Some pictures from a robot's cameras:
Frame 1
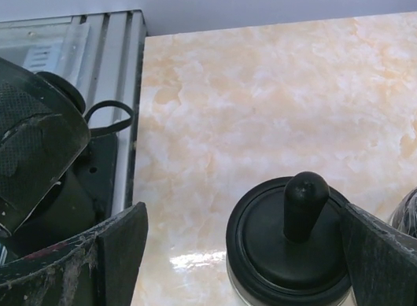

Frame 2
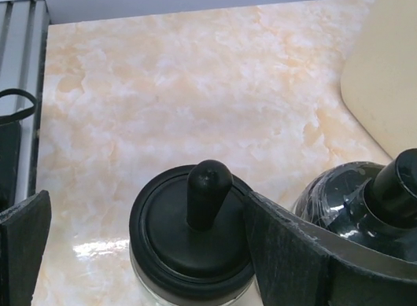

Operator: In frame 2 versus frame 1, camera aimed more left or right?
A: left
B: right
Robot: B: right
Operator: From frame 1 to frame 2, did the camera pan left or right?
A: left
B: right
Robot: B: right
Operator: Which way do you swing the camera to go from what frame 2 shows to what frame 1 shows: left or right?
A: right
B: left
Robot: B: left
